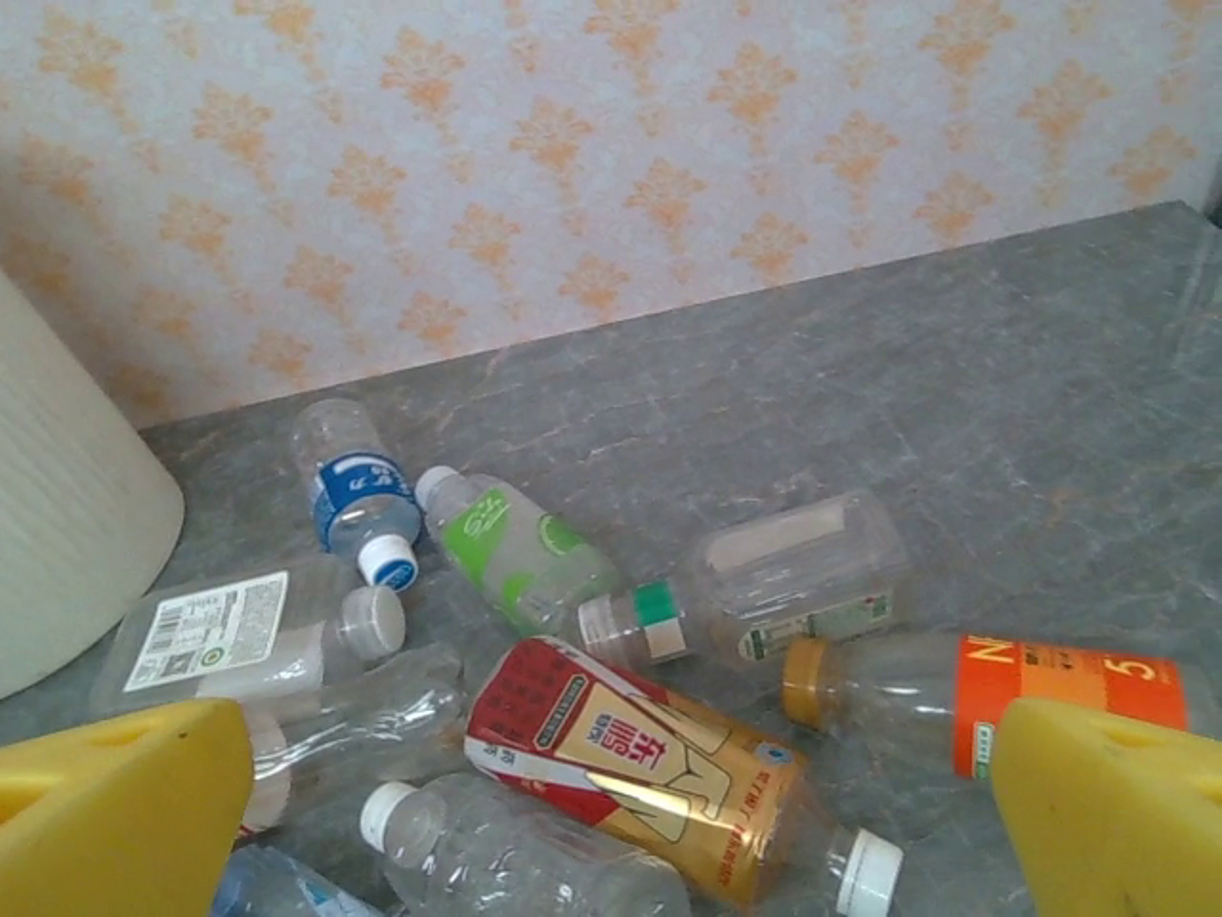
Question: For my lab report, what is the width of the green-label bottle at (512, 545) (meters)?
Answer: 0.055 m or so.

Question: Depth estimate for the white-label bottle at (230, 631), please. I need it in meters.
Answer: 0.420 m.

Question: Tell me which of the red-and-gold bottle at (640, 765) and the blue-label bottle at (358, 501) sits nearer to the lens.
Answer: The red-and-gold bottle.

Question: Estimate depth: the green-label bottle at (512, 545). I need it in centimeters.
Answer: 40.1 cm from the camera.

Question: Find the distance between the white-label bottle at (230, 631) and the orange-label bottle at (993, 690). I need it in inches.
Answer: I'd say 15.3 in.

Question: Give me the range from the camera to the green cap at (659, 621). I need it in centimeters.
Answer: It's about 36.3 cm away.

